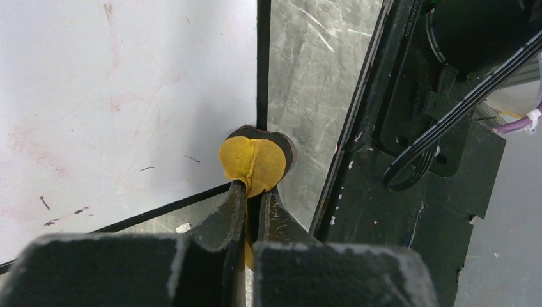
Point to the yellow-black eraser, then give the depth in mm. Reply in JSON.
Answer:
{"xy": [254, 165], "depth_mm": 123}

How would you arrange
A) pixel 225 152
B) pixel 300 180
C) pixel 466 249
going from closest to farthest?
pixel 225 152 < pixel 300 180 < pixel 466 249

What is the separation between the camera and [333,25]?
183 millimetres

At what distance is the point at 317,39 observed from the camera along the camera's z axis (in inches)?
7.08

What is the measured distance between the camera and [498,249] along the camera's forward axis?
0.213 m

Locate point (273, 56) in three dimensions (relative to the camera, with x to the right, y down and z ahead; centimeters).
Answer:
(0.2, -6.1, 17.1)

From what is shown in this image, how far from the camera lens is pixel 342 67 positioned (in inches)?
7.25

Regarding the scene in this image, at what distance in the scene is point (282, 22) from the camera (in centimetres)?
17.4

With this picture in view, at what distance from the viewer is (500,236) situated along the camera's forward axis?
0.213 metres

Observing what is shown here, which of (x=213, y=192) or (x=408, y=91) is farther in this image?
(x=408, y=91)

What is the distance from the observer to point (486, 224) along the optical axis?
0.688ft

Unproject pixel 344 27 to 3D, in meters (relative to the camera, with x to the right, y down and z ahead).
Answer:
(0.050, -0.086, 0.185)

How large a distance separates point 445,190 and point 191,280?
0.694 ft

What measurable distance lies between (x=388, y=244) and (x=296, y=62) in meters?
0.137

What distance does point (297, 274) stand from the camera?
3.1 centimetres

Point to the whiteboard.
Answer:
[128, 95]

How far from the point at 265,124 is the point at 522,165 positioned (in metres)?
0.217

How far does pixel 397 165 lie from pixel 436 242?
0.073 meters

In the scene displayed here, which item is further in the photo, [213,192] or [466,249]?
[466,249]
